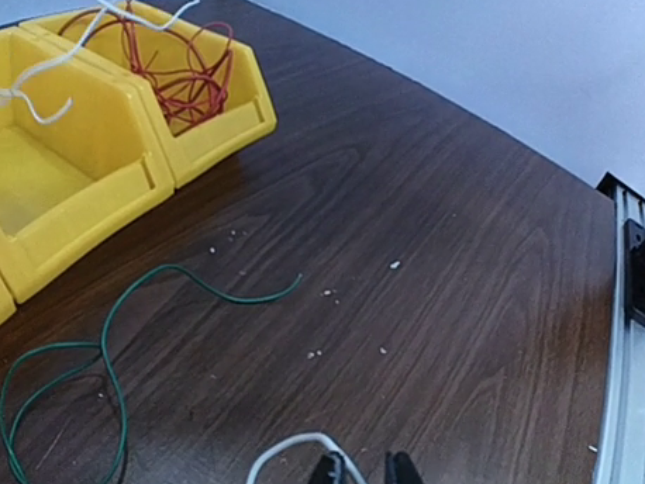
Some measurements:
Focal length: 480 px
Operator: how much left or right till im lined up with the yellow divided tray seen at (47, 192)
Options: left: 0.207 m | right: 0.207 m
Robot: left: 0.207 m
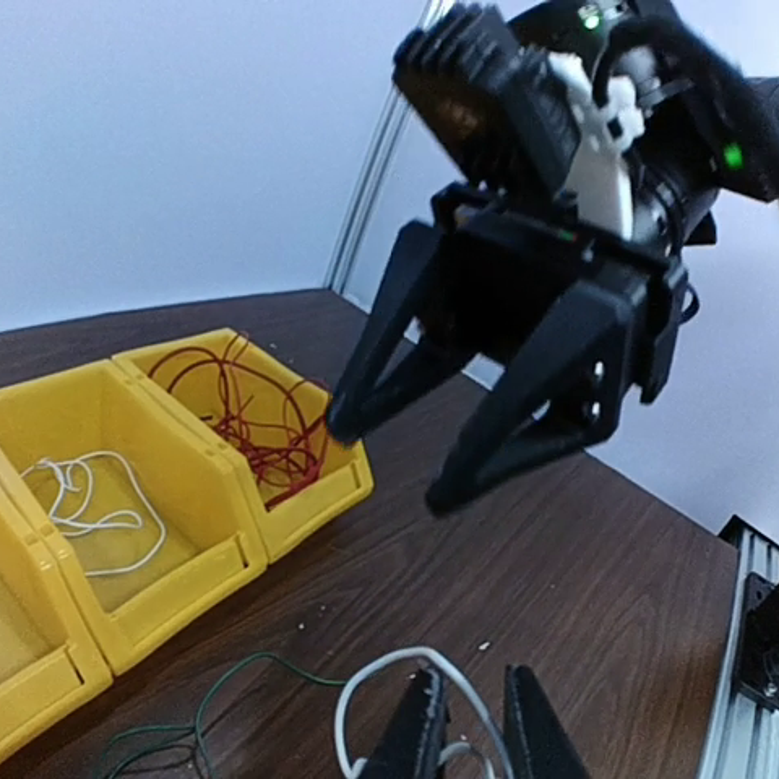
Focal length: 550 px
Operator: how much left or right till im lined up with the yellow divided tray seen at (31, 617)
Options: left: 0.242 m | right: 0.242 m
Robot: left: 0.242 m
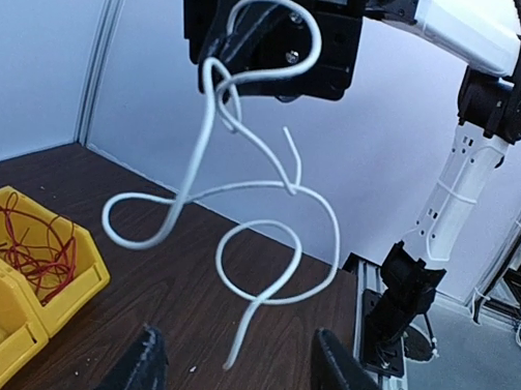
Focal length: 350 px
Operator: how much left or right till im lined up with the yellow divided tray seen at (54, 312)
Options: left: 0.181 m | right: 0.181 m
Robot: left: 0.181 m
